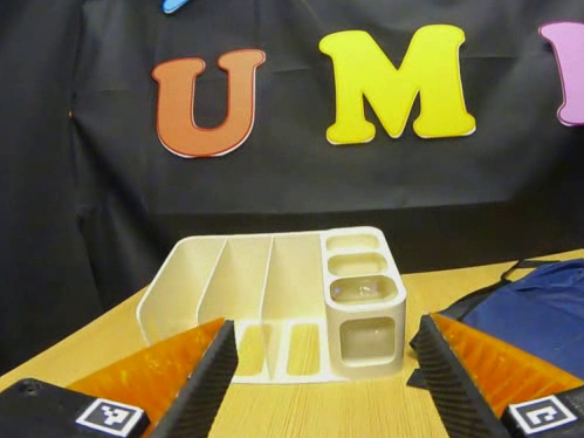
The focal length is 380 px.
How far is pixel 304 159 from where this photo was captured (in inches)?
32.48

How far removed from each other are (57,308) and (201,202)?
542mm

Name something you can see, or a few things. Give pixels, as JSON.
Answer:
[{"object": "white plastic bookshelf", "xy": [269, 293]}]

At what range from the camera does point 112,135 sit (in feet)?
2.89

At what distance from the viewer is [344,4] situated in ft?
2.43

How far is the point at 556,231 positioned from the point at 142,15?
128.1cm

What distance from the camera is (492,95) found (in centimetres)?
69.6

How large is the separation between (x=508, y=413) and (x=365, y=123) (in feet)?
2.58

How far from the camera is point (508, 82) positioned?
0.68 metres

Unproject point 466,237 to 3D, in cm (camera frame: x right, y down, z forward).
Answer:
(39.4, 5.7, 78.1)

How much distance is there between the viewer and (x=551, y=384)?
79 mm

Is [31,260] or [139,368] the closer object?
[139,368]

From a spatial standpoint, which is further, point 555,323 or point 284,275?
point 284,275

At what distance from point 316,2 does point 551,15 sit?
0.59 m

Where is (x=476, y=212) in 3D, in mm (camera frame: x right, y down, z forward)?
(410, -6, 756)

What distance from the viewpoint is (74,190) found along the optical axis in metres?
0.91

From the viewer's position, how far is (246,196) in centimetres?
85.7

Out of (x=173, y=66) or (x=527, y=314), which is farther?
(x=173, y=66)
